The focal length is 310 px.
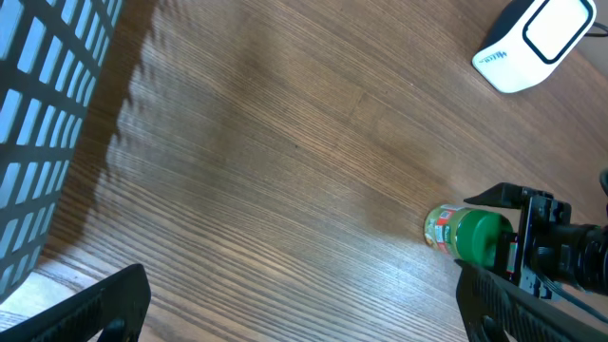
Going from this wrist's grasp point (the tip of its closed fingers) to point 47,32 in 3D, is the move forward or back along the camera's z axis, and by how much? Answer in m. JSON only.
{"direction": "forward", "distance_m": 0.065}

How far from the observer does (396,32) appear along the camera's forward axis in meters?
0.406

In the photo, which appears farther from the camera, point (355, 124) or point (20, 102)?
point (355, 124)

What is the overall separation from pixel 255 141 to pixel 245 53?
9.8 centimetres

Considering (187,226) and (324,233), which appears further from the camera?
(324,233)

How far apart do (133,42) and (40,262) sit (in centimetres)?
23.2

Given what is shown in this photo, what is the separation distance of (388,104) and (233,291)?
0.297 m

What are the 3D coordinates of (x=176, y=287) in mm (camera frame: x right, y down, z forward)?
(-137, 123, 327)

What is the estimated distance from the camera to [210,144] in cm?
33.5

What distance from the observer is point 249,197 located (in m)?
0.349

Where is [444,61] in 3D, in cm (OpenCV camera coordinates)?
(19.6, -15.5, 43.0)

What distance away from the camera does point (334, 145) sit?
0.380 m

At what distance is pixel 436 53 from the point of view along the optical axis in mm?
425

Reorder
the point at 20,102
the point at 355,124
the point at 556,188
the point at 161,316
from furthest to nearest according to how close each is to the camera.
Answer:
the point at 556,188, the point at 355,124, the point at 161,316, the point at 20,102

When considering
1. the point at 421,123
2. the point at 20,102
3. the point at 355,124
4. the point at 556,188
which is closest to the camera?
the point at 20,102

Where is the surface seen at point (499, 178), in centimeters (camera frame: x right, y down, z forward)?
(29.6, 1.0, 46.6)

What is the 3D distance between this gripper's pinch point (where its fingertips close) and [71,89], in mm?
222

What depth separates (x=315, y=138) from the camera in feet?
1.223

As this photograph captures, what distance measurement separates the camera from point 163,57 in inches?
12.56

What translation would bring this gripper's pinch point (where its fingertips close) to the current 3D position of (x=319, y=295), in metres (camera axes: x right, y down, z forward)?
(0.019, 0.119, 0.283)

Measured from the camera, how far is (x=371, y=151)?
1.300ft

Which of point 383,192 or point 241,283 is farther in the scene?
point 383,192

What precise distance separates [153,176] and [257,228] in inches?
4.90

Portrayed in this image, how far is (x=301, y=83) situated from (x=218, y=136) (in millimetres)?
116

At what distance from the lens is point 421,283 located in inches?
16.70

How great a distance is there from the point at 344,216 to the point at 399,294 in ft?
0.453

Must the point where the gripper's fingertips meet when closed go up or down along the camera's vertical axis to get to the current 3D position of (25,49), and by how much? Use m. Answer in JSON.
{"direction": "up", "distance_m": 0.092}
